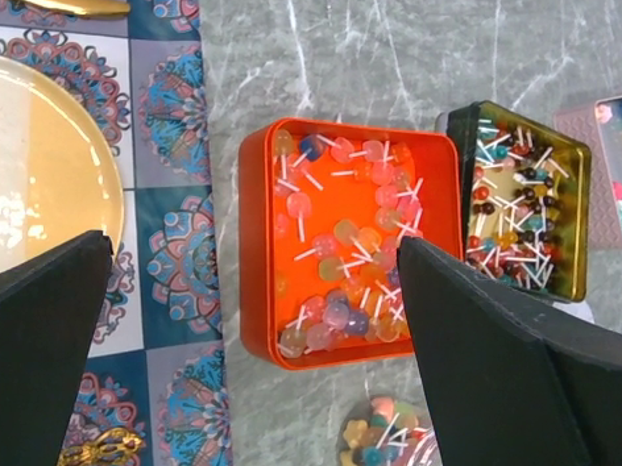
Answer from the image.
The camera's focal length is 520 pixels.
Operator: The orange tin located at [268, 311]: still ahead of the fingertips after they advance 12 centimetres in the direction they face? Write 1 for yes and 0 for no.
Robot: 0
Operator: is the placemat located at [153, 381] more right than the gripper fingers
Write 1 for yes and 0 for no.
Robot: 0
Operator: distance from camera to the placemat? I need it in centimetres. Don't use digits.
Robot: Thirty-seven centimetres.
